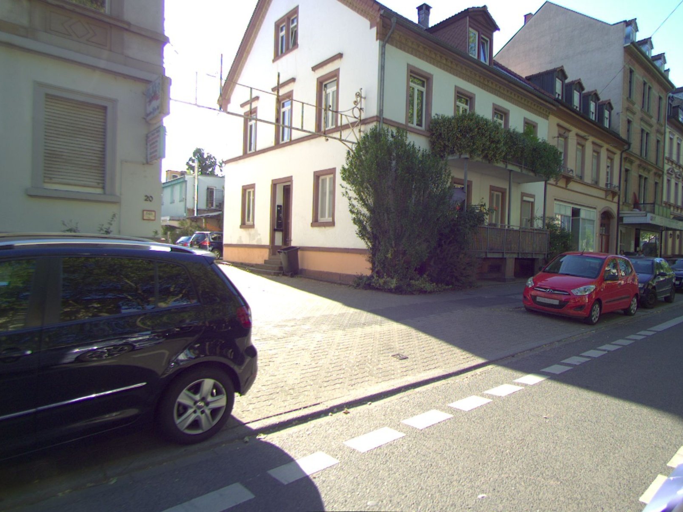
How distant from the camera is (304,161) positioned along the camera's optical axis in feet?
53.8

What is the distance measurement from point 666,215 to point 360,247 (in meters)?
25.2

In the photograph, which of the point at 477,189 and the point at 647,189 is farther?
the point at 647,189

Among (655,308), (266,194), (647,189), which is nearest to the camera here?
(655,308)

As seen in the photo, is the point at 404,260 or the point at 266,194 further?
the point at 266,194

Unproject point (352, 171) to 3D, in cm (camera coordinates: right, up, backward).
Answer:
(36, 253, -1318)

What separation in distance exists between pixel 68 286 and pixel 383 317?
629 cm

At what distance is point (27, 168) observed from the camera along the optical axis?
7.82 meters

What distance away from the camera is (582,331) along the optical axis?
8.32 m

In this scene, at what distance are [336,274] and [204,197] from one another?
2612 centimetres

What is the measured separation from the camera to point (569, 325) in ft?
28.6

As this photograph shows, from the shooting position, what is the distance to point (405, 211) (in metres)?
11.9

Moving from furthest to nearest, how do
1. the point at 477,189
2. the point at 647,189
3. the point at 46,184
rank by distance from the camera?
the point at 647,189, the point at 477,189, the point at 46,184

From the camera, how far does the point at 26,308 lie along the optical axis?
2.84m

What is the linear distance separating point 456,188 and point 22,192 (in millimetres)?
11755

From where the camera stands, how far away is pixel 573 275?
9.47 meters

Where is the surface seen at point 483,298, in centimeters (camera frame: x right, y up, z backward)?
(395, -113, -1163)

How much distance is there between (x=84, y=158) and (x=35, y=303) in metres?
6.85

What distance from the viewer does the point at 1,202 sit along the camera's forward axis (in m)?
7.64

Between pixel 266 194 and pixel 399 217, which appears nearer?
pixel 399 217

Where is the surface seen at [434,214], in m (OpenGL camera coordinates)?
(2.73, 1.16, -12.31)

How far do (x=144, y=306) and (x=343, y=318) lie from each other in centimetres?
527

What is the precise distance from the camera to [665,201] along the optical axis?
111ft
